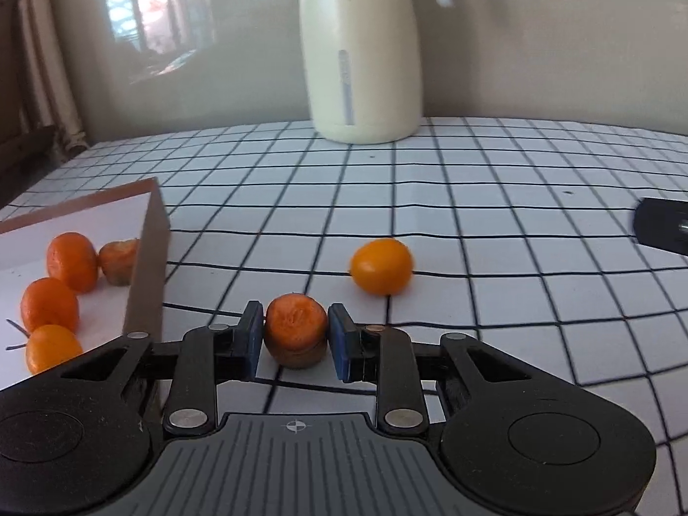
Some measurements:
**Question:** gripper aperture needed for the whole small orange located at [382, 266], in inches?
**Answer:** about 1.3in

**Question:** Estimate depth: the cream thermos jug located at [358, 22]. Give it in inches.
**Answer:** about 12.6in

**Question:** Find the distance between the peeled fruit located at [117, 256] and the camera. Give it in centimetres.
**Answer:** about 22.0cm

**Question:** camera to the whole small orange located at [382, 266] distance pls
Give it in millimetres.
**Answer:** about 182mm

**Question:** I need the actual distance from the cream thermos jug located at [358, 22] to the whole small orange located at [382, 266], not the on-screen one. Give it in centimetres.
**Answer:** about 26.0cm

